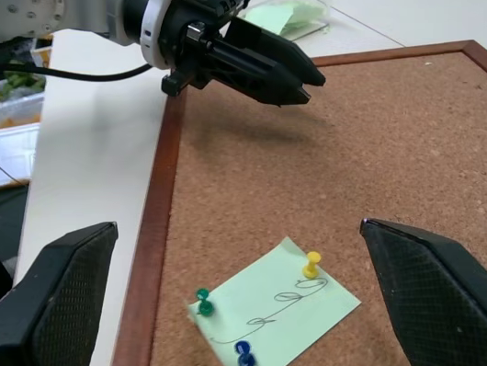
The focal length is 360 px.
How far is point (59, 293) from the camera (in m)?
0.07
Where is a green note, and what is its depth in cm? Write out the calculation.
Pixel: (277, 313)
Edge pixels: (214, 352), (306, 274)
Apparent size = √((306 - 214)² + (352 - 274)²) = 121 px
Actual size ≈ 5.9 cm
Distance = focal length · actual size / apparent size = 360 · 5.9 / 121 = 17.6 cm
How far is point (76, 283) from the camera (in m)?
0.07
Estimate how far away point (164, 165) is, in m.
0.26
